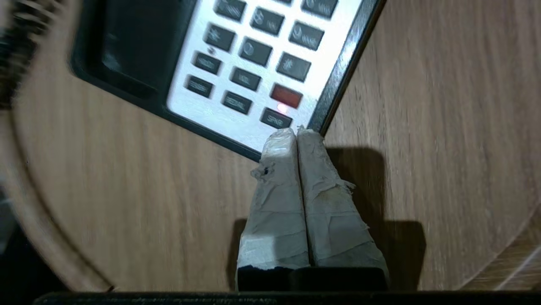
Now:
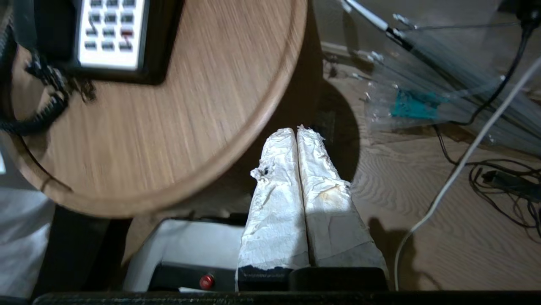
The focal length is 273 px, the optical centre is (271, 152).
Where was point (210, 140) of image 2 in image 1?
out of view
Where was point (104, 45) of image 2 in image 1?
[229, 102]
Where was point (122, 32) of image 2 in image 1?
[277, 92]
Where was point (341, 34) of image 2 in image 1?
hidden
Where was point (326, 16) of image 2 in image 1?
hidden
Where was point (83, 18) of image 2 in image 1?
[200, 28]
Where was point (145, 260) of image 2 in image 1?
hidden
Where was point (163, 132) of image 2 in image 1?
hidden
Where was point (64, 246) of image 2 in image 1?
hidden
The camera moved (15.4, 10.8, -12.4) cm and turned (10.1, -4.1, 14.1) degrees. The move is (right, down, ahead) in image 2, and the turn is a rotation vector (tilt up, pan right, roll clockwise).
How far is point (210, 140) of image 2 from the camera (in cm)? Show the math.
Match in image 1: out of view, so can't triangulate
Estimated depth ≈ 25.1 cm
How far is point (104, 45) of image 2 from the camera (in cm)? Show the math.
Match in image 1: (229, 102)
Lens distortion: small
With the camera's turn undone = (229, 102) rotated by (-10.1, 4.1, -14.1) degrees = (244, 160)
Parallax in x = 244 - 104 = 140 px
Pixels from centre = 244 - 271 = -27 px
Depth = (focal length × move right - pixels from centre × move ahead) / parallax = (273 × 15.4 - (-27) × (-12.4)) / 140 = (4204.2 - 334.8) / 140 = 3869.4 / 140 = 27.6 cm
